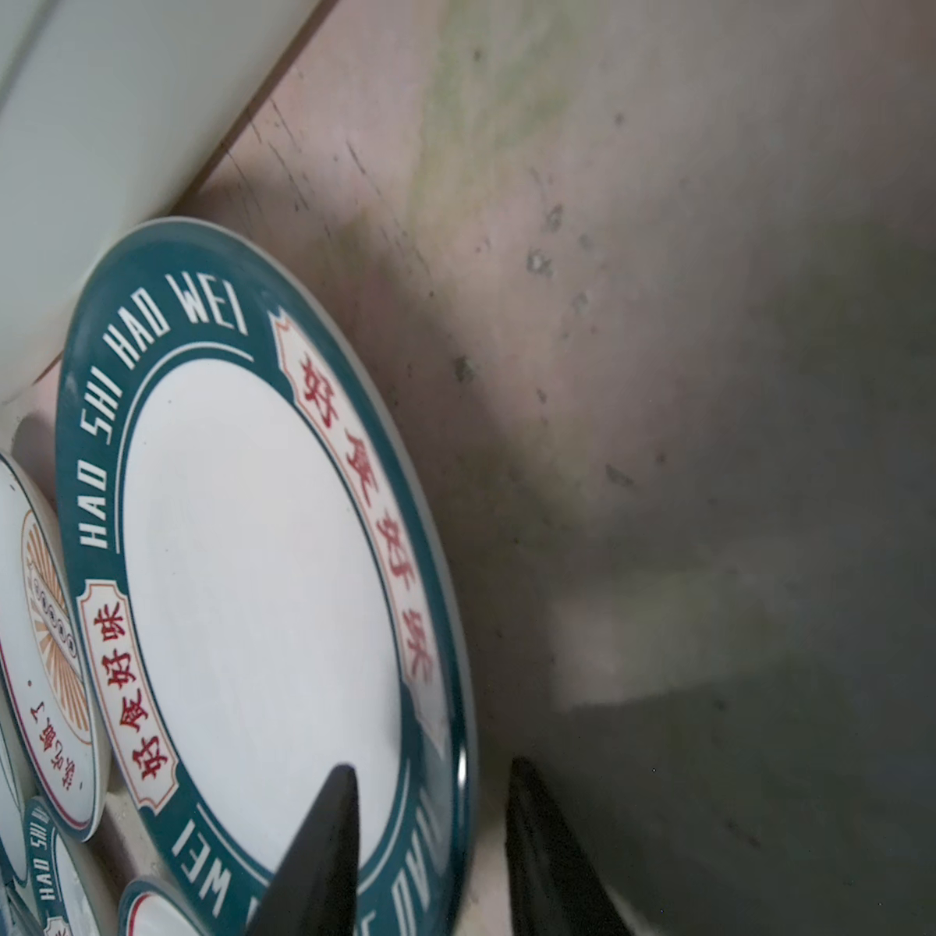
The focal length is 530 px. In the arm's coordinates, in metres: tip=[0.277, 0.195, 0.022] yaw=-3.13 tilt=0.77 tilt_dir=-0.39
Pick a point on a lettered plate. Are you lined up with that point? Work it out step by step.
Lettered plate: at (19, 557)
Spot straight below the gripper: (419, 781)
Gap right in the picture ≈ -0.303 m
Gap up in the picture ≈ -0.028 m (measured in the arm's xy plane; from this camera angle, the point appears above the landing spot)
Picture right, in the arm's axes = (cos(yaw), sin(yaw)) = (cos(-3.13), sin(-3.13)) = (-1.000, -0.012)
Picture up, in the arm's axes = (-sin(yaw), cos(yaw)) = (0.012, -1.000)
Move = gap right · picture right + gap up · picture up = -0.303 · (-1.000, -0.012) + (-0.028) · (0.012, -1.000) = (0.303, 0.032) m
Target = tip + move = (0.277, 0.195) + (0.303, 0.032) = (0.580, 0.227) m
Length of the move = √(0.303² + 0.032²) = 0.305 m
Lined up (within 0.02 m)? 0.305 ≥ 0.02, so no
